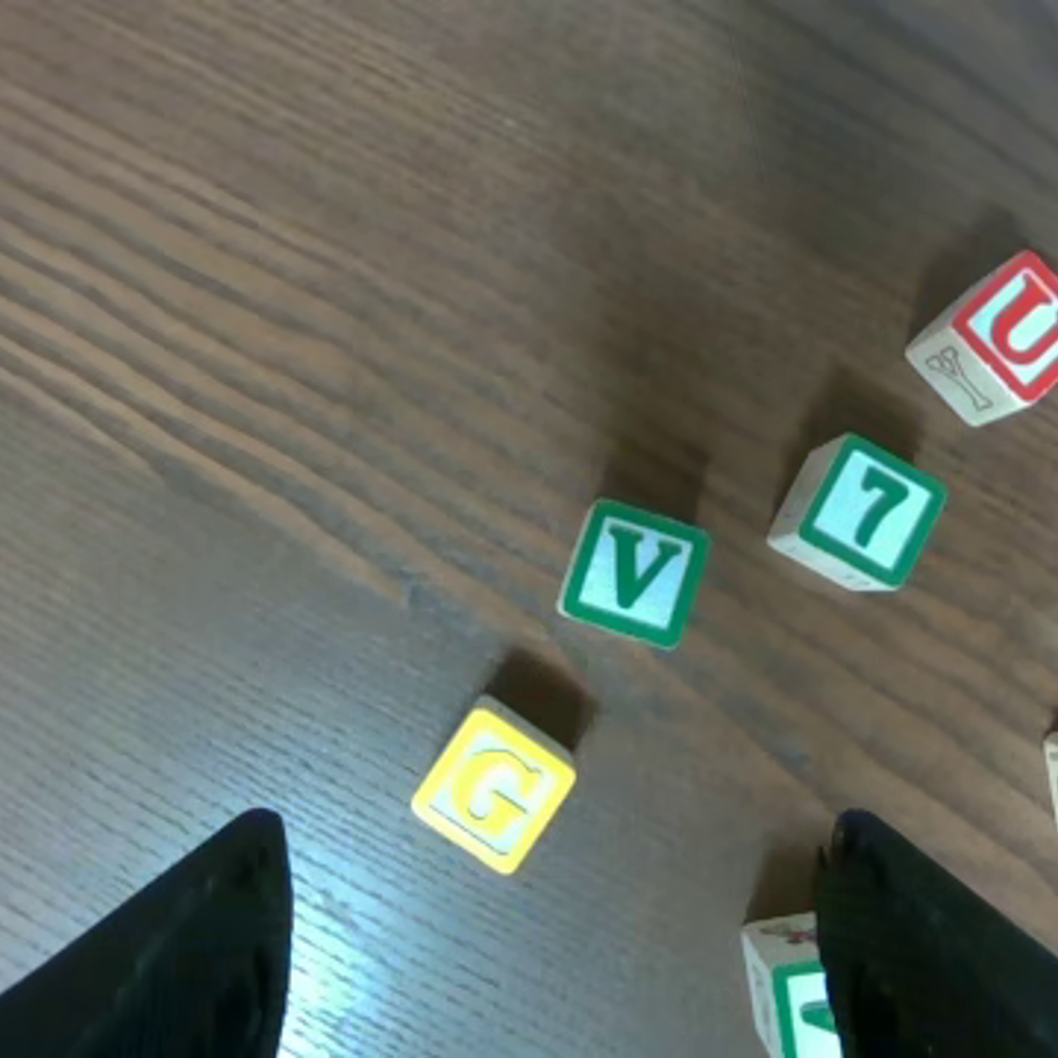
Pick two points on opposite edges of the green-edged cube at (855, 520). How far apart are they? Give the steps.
Actual span ≈ 3.3 cm
Edge pixels: (826, 574), (891, 456)
Span in the image = √((891 − 826)² + (574 − 456)²) = 135 px
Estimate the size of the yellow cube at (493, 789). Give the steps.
Actual span ≈ 3.2 cm
Edge pixels: (459, 842), (534, 729)
Span in the image = √((534 − 459)² + (842 − 729)²) = 136 px
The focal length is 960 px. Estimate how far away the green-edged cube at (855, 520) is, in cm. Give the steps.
Distance from the camera = focal length × actual span / span in the image = 960 × 3.3 / 135 = 23.5 cm
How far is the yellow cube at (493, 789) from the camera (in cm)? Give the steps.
Distance from the camera = focal length × actual span / span in the image = 960 × 3.2 / 136 = 22.6 cm
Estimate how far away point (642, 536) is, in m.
0.233
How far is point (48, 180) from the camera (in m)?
0.266
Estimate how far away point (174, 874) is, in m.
0.078
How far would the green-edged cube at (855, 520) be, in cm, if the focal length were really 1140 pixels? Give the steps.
Distance from the camera = focal length × actual span / span in the image = 1140 × 3.3 / 135 = 27.9 cm
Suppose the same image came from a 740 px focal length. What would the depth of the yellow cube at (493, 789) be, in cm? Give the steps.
Distance from the camera = focal length × actual span / span in the image = 740 × 3.2 / 136 = 17.4 cm
